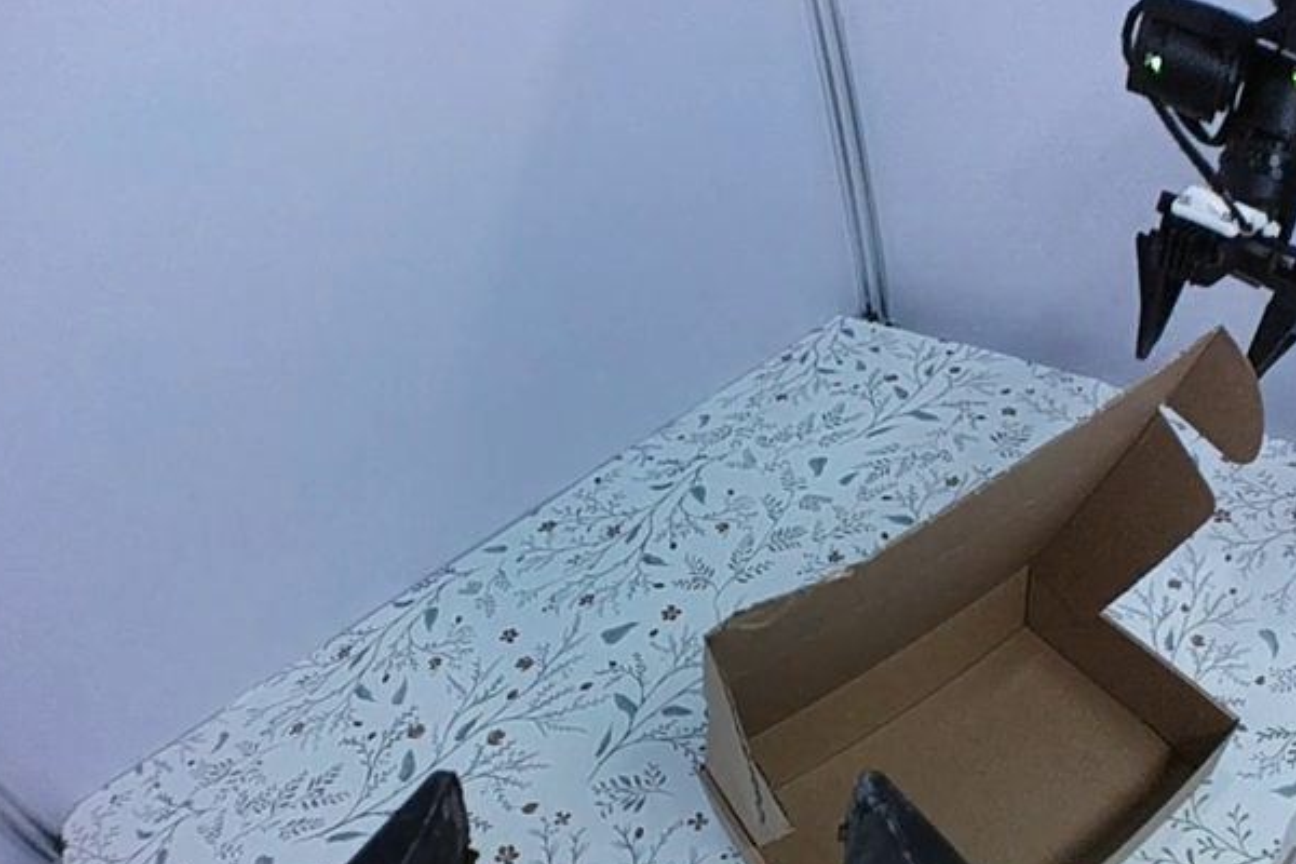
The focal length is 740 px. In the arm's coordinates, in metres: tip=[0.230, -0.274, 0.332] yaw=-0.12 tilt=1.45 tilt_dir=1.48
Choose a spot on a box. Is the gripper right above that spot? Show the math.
Box: pixel (960, 666)
Spot straight below the gripper: below the image
Error right in the image ≈ 0.138 m
Error up in the image ≈ 0.251 m
Image right, in the arm's axes = (cos(yaw), sin(yaw)) = (cos(-0.12), sin(-0.12)) = (0.993, -0.120)
Image up, in the arm's axes = (-sin(yaw), cos(yaw)) = (0.120, 0.993)
Move = error right · image right + error up · image up = 0.138 · (0.993, -0.120) + 0.251 · (0.120, 0.993) = (0.167, 0.233) m
Target = tip + move = (0.230, -0.274) + (0.167, 0.233) = (0.397, -0.041) m
Distance to move = √(0.167² + 0.233²) = 0.287 m
Lined up (within 0.02 m)? 0.287 ≥ 0.02, so no
